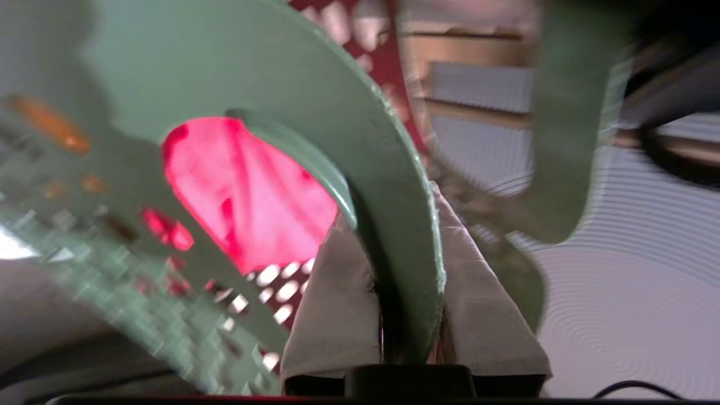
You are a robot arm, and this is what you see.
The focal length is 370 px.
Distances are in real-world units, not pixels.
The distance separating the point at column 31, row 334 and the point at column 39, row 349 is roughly 2.7 centimeters.
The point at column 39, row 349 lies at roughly 46.3 centimeters from the camera.
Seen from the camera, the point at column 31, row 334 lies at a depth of 45.1 centimeters.
